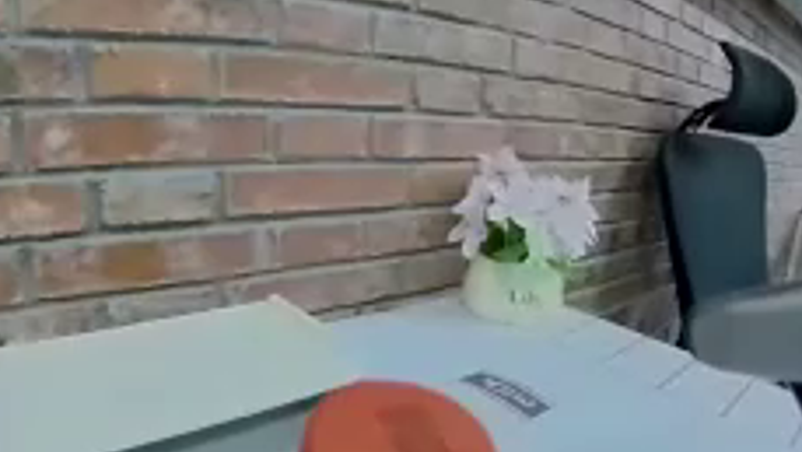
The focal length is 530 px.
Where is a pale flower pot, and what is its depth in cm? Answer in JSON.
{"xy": [499, 289], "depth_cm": 62.3}
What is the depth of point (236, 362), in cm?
36.1
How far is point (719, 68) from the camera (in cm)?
109.8
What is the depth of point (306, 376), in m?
0.352
